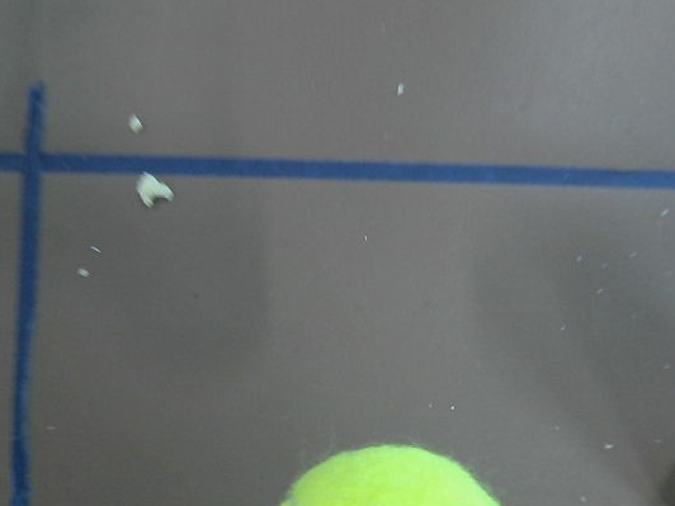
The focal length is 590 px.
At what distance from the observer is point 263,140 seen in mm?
302

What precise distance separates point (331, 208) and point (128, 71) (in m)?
0.12

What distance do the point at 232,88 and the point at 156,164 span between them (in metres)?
0.06

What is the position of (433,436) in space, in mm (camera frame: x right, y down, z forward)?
(48, 93, 297)

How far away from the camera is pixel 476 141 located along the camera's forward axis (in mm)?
304

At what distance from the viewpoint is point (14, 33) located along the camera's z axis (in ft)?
0.99

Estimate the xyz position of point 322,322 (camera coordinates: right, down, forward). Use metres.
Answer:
(-0.007, 0.035, 0.298)

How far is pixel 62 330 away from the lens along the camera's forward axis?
0.967 feet

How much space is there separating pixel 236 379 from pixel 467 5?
22.7cm

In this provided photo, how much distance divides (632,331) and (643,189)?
0.07 m

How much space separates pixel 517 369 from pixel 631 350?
0.06 meters

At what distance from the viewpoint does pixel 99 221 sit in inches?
11.74

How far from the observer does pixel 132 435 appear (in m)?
0.29

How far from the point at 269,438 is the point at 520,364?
13.2 cm

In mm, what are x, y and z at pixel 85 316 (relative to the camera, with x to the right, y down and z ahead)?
(-125, 32, 295)

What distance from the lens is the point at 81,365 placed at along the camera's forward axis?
0.29 meters

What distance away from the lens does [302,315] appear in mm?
298

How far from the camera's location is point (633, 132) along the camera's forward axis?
0.31m
